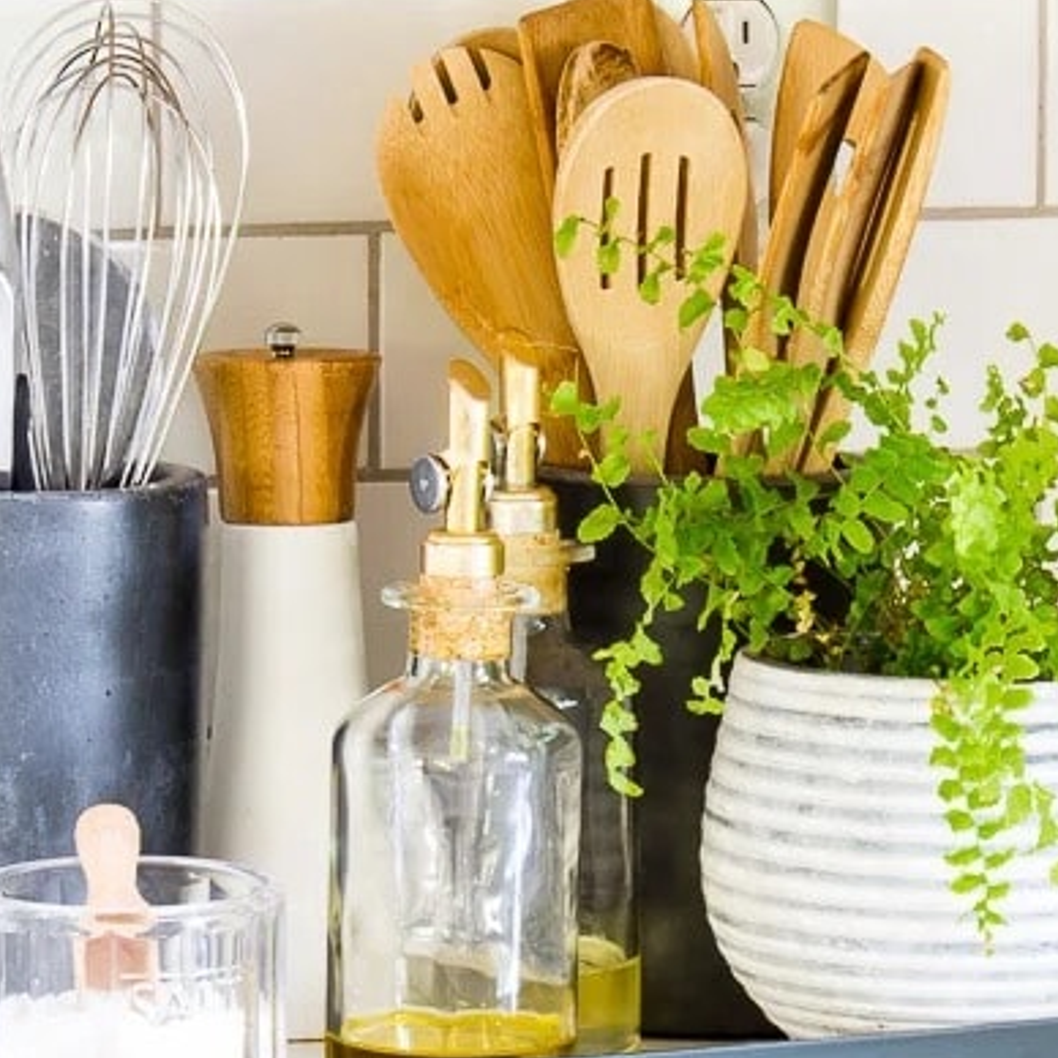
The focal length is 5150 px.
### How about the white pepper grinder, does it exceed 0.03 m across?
Yes.

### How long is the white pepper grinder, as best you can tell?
Approx. 0.22 m.

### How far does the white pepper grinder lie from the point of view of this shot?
Approx. 1.64 m.

